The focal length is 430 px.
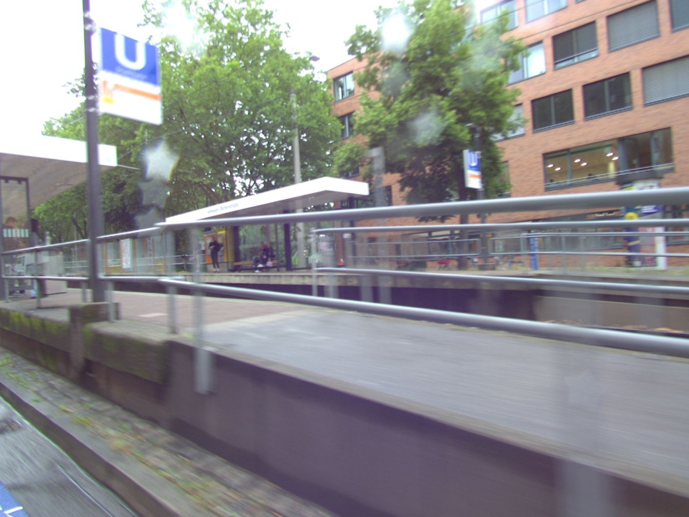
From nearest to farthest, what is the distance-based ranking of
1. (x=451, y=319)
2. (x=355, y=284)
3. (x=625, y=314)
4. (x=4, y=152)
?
1. (x=4, y=152)
2. (x=625, y=314)
3. (x=451, y=319)
4. (x=355, y=284)

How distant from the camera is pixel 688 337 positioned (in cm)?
763

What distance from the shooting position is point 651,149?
2747 centimetres

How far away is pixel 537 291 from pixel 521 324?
1.45 metres

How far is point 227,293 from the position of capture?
18503mm

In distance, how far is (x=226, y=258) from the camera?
66.8 ft

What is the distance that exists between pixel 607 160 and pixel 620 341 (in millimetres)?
25584

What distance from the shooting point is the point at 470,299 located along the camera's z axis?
11503 millimetres

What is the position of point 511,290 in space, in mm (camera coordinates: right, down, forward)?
(4071, 766, 10798)

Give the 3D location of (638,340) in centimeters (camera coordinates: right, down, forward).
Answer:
(512, 140, 786)

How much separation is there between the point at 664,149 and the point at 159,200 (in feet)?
109

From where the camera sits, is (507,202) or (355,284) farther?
(507,202)

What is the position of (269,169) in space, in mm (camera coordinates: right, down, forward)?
(-4370, -4970, 24814)

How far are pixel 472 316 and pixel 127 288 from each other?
70.5ft

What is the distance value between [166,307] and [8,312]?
117 inches

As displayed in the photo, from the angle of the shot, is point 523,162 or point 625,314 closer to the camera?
point 625,314

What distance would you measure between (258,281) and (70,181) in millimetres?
7289

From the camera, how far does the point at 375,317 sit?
11657 millimetres

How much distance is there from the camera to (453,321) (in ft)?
33.8

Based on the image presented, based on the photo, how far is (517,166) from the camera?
27.2 m

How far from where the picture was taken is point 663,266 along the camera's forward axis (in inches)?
116

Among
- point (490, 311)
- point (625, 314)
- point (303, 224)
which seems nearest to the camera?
point (625, 314)

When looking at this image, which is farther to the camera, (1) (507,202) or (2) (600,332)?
(1) (507,202)
